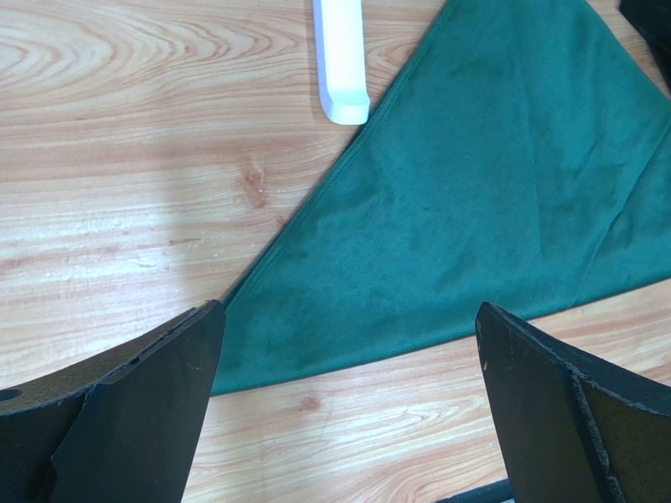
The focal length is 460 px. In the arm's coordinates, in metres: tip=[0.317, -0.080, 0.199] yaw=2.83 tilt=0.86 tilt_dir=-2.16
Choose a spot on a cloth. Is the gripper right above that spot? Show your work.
Cloth: pixel (527, 191)
Where the gripper would land: (270, 267)
Gap right in the picture ≈ 0.221 m
Gap up in the picture ≈ 0.064 m
Picture right, in the arm's axes = (cos(yaw), sin(yaw)) = (cos(2.83), sin(2.83)) = (-0.952, 0.307)
Picture up, in the arm's axes = (-sin(yaw), cos(yaw)) = (-0.307, -0.952)
Move = gap right × picture right + gap up × picture up = 0.221 × (-0.952, 0.307) + 0.064 × (-0.307, -0.952) = (-0.230, 0.007) m
New position = tip + move = (0.317, -0.080) + (-0.230, 0.007) = (0.087, -0.073) m
Distance to move = √((-0.230)² + 0.007²) = 0.230 m
Lined up (within 0.02 m)? 0.230 ≥ 0.02, so no
